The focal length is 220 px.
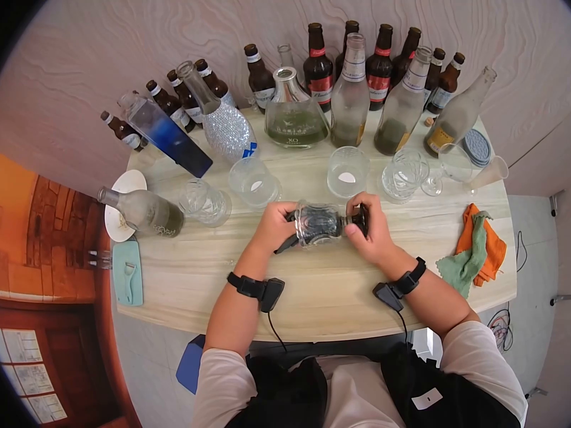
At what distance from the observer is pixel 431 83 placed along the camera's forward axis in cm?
36.9

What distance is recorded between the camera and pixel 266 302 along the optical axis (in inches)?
16.02

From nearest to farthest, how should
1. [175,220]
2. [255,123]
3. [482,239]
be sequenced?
[482,239] → [175,220] → [255,123]

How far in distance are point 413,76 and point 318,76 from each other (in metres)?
0.224

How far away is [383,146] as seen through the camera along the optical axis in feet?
1.480

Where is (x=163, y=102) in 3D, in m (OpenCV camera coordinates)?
(-0.328, -0.291, 0.460)

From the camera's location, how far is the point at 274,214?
39.6 cm

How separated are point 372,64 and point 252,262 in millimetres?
487

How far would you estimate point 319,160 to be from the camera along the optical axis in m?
0.494

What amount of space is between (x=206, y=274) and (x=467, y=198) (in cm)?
66.1

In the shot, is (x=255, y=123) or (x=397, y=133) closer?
(x=397, y=133)

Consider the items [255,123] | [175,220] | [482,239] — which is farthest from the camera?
[255,123]

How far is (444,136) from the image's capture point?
0.358 m

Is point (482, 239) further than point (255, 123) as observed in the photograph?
No

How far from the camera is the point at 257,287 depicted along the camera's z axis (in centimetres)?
40.5

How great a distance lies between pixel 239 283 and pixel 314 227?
7.04 inches

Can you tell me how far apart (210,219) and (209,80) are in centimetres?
32.8

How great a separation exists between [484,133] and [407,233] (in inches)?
18.34

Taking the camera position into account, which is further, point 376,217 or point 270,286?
point 270,286

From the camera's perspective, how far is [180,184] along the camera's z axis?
551 millimetres

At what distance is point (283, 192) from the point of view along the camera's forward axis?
494 mm

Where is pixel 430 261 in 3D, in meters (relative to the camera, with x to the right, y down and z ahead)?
(0.312, 0.102, 0.393)

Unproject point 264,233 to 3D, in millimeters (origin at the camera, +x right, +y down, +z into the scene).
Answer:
(-39, 35, 401)
